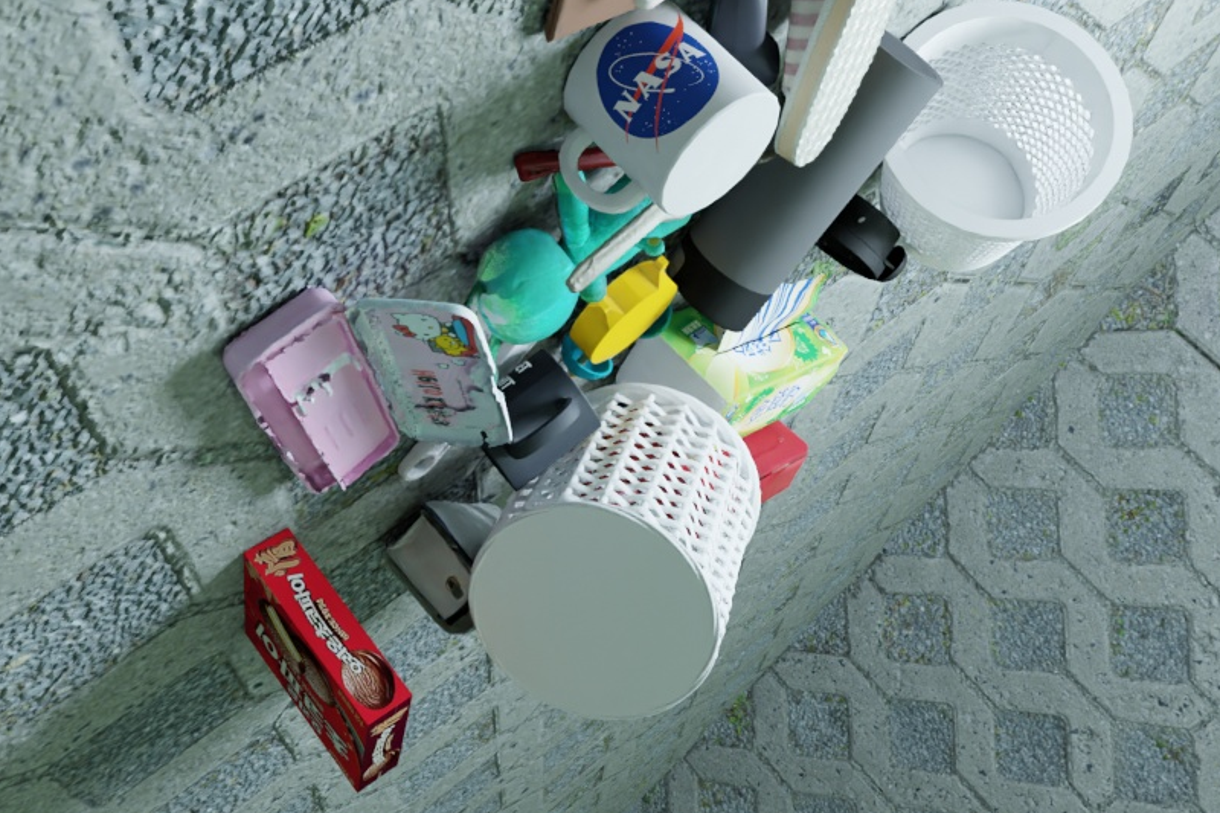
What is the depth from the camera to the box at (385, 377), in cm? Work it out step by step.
Edges: (245, 403), (488, 332)
Real span across the view ≈ 15.6 cm
Span in the image = √((488 - 245)² + (403 - 332)²) = 253 px
Focal length ≈ 1400 px
Distance = focal length × real span / span in the image = 1400 × 15.6 / 253 = 86.3 cm
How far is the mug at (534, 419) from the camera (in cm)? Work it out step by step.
Edges: (485, 455), (575, 382)
Real span across the view ≈ 8.1 cm
Span in the image = √((575 - 485)² + (455 - 382)²) = 116 px
Distance = focal length × real span / span in the image = 1400 × 8.1 / 116 = 97.8 cm
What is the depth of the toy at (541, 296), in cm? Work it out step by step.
Edges: (583, 202), (503, 369)
Real span across the view ≈ 11.9 cm
Span in the image = √((583 - 503)² + (369 - 202)²) = 185 px
Distance = focal length × real span / span in the image = 1400 × 11.9 / 185 = 90.1 cm
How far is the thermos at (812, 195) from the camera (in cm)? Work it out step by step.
Edges: (915, 55), (689, 305)
Real span across the view ≈ 25.1 cm
Span in the image = √((915 - 689)² + (305 - 55)²) = 337 px
Distance = focal length × real span / span in the image = 1400 × 25.1 / 337 = 104.3 cm
